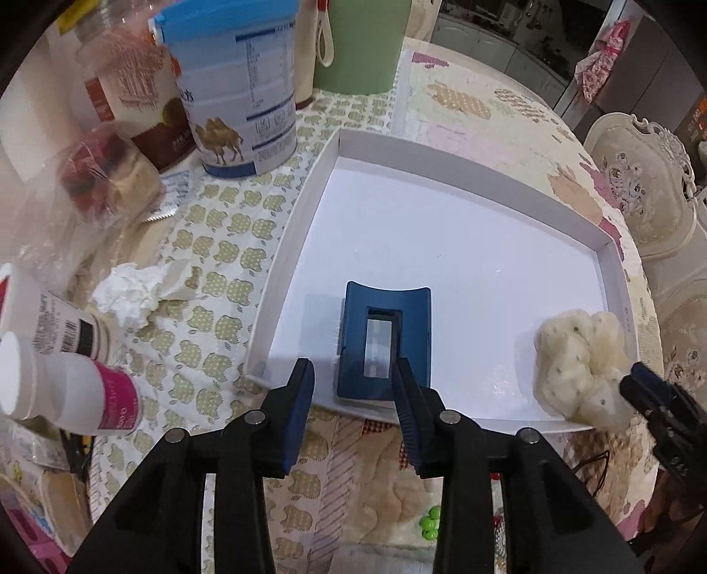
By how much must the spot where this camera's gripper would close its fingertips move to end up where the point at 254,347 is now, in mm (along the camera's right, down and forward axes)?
(-52, -8, 4)

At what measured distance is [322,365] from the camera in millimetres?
161

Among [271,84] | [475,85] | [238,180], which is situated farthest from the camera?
[475,85]

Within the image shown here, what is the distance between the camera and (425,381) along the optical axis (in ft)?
0.428

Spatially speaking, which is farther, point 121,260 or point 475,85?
point 475,85

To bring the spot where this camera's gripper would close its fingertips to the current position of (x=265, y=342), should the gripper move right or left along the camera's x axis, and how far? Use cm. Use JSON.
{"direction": "left", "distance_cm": 5.1}

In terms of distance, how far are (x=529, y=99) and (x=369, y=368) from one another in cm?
72.4

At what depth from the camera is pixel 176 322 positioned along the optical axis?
0.158 m

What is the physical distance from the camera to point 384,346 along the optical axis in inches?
6.59

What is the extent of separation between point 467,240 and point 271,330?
167 millimetres

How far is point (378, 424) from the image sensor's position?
152 mm

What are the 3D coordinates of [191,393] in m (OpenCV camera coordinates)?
(-0.104, 0.062, 0.144)

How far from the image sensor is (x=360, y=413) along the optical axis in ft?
0.412

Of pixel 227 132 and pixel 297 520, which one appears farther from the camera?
pixel 227 132

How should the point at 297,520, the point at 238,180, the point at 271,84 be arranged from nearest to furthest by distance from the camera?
the point at 297,520, the point at 271,84, the point at 238,180

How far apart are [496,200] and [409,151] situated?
0.326 feet

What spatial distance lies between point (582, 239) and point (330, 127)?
0.317 m

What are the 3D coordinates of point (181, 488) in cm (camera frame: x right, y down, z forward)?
(-4.5, 5.0, 4.6)

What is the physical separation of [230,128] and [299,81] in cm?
12.8

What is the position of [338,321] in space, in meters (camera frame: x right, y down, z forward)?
(-0.010, 0.016, 0.172)

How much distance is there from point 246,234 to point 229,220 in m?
0.022

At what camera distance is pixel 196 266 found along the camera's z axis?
177mm

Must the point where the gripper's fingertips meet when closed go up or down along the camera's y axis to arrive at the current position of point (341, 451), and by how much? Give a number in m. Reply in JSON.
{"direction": "down", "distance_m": 0.058}

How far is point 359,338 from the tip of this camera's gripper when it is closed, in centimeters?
1.7

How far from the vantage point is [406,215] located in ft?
0.689

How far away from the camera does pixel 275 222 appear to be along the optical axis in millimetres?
197

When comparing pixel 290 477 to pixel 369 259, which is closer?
pixel 290 477
